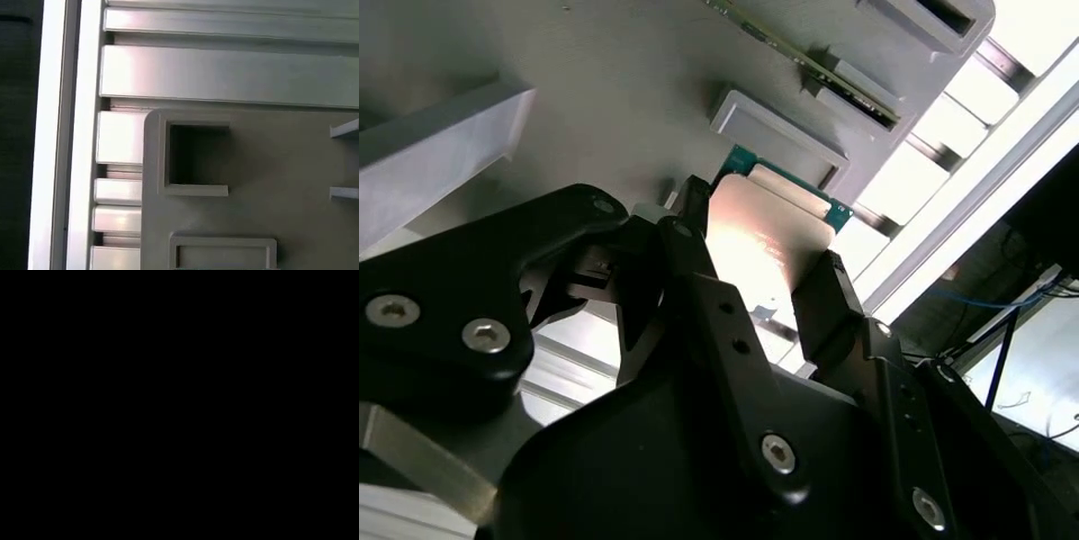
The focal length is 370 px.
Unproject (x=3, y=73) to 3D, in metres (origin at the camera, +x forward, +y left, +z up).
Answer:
(1.125, 0.510, 0.176)

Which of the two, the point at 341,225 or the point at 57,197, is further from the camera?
the point at 57,197

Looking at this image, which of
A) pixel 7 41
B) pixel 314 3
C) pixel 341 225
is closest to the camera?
pixel 341 225

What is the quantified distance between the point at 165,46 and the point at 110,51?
3.3 cm

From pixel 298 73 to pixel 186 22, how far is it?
0.07m

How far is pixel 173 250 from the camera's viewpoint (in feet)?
0.63

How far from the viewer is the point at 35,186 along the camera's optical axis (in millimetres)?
221

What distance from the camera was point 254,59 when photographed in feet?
0.71

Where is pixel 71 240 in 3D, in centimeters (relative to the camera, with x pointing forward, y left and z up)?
(21.7, 6.3, -6.2)

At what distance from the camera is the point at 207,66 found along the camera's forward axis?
8.65 inches

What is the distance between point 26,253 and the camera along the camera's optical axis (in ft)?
3.48

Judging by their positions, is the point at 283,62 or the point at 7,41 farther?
the point at 7,41

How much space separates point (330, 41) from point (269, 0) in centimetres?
4.4

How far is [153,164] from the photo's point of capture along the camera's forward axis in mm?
211

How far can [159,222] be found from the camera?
0.21 metres

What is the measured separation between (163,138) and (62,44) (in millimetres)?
101

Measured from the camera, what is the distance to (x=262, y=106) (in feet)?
0.71

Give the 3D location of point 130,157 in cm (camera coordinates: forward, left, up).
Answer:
(21.8, 2.8, -1.4)

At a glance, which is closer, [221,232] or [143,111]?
[221,232]

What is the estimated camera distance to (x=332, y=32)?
21.5cm

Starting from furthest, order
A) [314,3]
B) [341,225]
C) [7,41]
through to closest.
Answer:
[7,41] → [314,3] → [341,225]

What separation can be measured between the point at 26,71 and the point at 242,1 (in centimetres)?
102.3

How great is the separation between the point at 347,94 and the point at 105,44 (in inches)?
5.82
